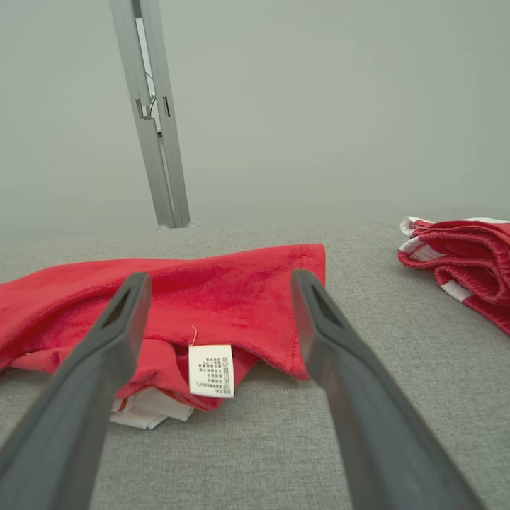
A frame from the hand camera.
Set the gripper width for the white care label seen at (x=212, y=370): how wide is it? Report lengths in centimetres. Leave out the unit.
2.5
Say the depth of the white care label seen at (x=212, y=370). Report lengths in centimetres. Leave out the unit.
20.0
